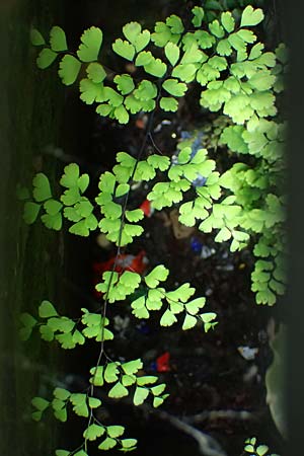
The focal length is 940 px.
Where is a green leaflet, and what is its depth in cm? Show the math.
Position in the image: (136, 35)
Endpoints: (127, 23), (145, 47)
Span in the image = √((145 − 127)² + (47 − 23)²) = 30 px
Real span ≈ 1.8 cm
Distance from the camera = focal length × real span ÷ span in the image = 940 × 1.8 ÷ 30 = 56.4 cm
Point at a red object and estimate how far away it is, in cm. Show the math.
Position in the image: (121, 266)
Endpoints: (94, 275), (146, 257)
Span in the image = √((146 − 94)² + (275 − 257)²) = 55 px
Real span ≈ 4.2 cm
Distance from the camera = focal length × real span ÷ span in the image = 940 × 4.2 ÷ 55 = 71.8 cm
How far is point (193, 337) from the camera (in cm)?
73.4
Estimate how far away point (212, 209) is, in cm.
60.2
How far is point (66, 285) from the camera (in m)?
0.669
